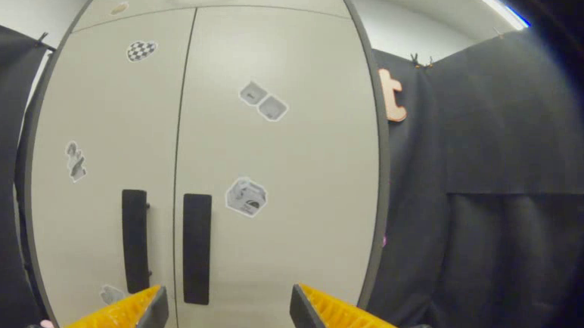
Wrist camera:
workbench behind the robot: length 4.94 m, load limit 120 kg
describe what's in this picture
A wide-angle view of a pale two-door cabinet with dark handles and a few stickers, with dark fabric hanging on both sides and yellow-orange gripper fingers at the bottom edge.
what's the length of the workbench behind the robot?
The workbench is 4.94 m long.
depth of the shoe cabinet near (203, 183)
Roughly 26.3 centimetres
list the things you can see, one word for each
cabinet, handles, stickers, fabric, gripper
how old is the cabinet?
can't tell from a photo
